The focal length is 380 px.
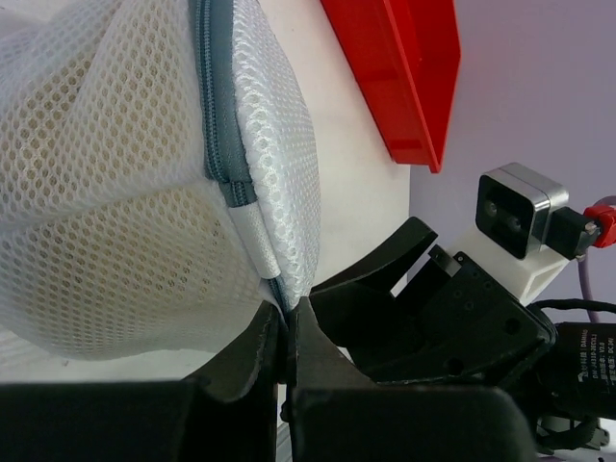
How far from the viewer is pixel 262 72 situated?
111mm

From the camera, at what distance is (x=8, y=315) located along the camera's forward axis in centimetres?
13.9

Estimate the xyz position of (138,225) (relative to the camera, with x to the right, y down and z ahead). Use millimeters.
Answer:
(-59, -3, 125)

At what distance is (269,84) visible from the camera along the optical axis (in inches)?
4.60

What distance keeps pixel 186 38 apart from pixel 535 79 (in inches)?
29.30

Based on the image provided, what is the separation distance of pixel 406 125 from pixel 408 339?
39.2 cm

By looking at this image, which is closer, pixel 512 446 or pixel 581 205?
pixel 512 446

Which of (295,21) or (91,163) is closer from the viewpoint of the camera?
(91,163)

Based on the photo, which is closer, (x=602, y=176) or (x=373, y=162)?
(x=373, y=162)

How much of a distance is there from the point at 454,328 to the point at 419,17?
65.2 centimetres

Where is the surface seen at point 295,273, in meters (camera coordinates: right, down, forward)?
(-0.006, 0.013, 0.125)

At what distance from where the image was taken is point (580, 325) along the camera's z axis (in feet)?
0.731

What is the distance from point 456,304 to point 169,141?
170 mm

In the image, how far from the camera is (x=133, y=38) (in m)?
0.105

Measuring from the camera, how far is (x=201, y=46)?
10.1 cm

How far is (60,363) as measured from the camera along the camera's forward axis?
0.685 feet

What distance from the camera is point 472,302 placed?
203 millimetres

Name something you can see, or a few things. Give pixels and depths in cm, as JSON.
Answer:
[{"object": "grey rim zipper", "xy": [217, 115], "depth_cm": 10.3}]
